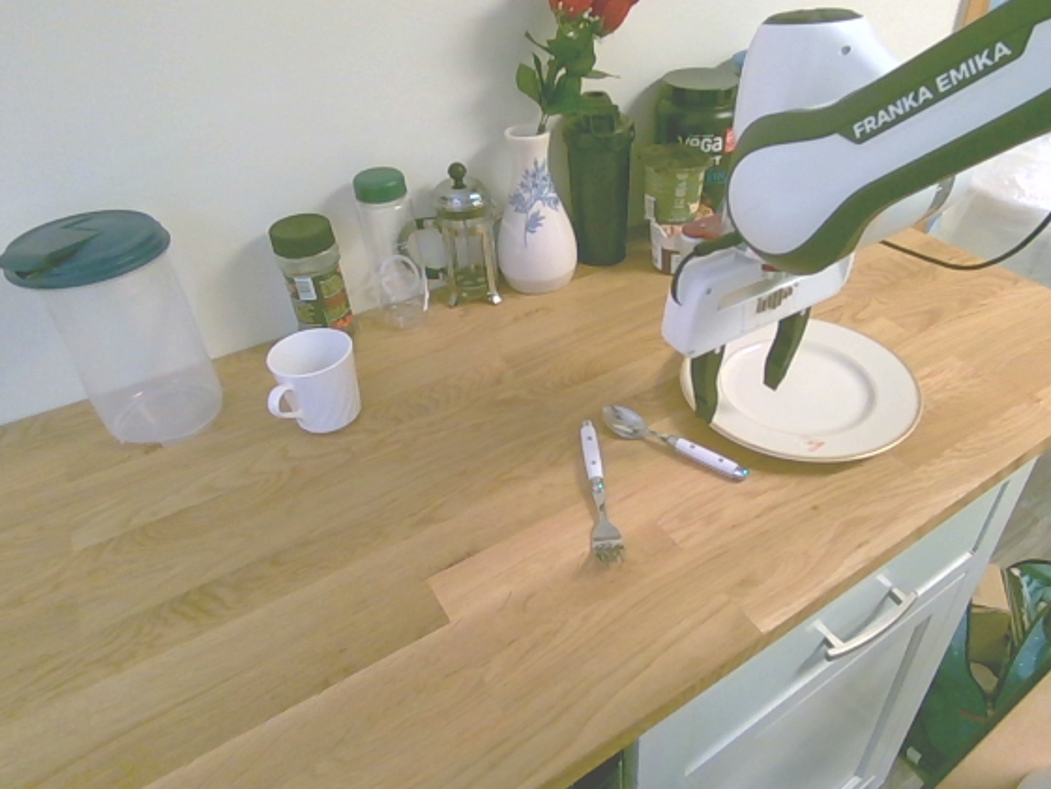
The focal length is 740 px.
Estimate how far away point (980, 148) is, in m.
0.35
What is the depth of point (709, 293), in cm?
57.5
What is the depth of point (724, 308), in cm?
59.7
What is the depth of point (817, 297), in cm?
66.8
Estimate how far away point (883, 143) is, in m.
0.38
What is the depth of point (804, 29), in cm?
48.4
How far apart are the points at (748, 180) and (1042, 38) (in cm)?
16.2
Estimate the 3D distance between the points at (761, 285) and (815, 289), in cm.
7.4
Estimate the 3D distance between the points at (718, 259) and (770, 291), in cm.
6.8
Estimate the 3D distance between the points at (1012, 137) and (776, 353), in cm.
38.2
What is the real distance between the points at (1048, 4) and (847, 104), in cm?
9.8
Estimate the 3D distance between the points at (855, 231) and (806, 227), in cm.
2.7
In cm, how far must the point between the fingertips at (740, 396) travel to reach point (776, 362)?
4.8
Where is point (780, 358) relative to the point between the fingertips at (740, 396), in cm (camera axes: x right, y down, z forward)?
3.7, -3.6, -0.6
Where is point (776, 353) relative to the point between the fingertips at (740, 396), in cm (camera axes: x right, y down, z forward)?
3.4, -4.2, -0.4
